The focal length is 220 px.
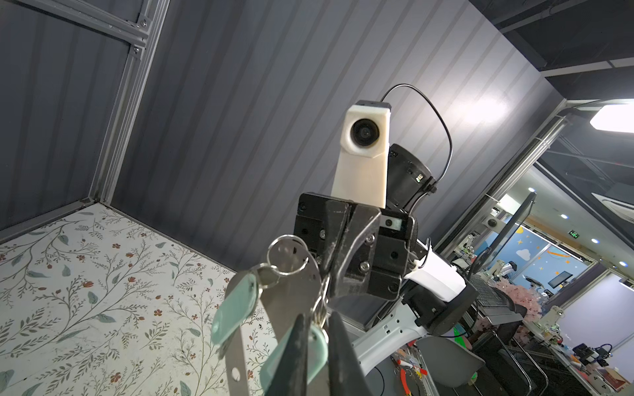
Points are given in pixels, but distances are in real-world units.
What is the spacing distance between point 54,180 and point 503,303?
1.40 m

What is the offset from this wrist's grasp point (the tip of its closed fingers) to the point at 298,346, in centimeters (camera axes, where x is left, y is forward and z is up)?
(0.5, -2.0, 0.5)

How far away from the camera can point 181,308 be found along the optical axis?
551mm

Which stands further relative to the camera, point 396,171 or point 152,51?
point 152,51

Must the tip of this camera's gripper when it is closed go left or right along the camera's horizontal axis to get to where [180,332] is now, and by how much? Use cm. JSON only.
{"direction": "left", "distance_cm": 31.3}

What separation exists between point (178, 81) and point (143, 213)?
0.41 metres

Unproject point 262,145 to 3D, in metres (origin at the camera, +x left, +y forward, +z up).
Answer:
(0.159, 0.644, 0.142)

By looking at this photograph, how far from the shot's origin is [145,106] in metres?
0.61

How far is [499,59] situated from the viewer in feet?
1.87

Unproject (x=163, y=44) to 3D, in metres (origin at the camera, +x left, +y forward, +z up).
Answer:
(0.388, 0.562, 0.364)

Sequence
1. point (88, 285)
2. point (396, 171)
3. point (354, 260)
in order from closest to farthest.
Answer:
point (354, 260) < point (396, 171) < point (88, 285)

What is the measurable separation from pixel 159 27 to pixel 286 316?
0.72 metres

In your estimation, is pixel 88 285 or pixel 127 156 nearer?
pixel 88 285

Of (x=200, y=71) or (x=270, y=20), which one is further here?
(x=200, y=71)

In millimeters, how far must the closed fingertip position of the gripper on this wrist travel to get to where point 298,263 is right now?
29

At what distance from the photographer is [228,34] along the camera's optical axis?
0.55 m

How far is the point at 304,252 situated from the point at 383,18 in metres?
0.63

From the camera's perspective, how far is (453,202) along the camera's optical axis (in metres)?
0.71

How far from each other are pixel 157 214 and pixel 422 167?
31.29 inches

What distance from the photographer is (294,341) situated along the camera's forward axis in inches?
2.98

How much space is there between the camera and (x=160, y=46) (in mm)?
564

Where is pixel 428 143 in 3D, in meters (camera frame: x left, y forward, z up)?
(-0.321, 0.643, 0.147)

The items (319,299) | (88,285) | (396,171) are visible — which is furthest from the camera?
(88,285)

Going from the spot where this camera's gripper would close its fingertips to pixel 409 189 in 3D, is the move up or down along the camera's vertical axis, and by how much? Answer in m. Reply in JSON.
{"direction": "up", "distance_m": 0.060}

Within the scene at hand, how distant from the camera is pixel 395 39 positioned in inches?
21.88

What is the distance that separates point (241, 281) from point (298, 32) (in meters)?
0.61

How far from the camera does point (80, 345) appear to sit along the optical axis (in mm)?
401
